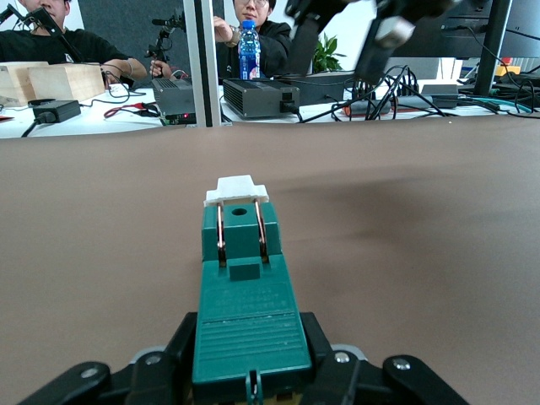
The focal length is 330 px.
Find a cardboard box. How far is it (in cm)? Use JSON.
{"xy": [68, 80], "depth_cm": 84.9}
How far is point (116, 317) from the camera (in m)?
0.173
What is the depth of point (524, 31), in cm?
76.0
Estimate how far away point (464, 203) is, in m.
0.290
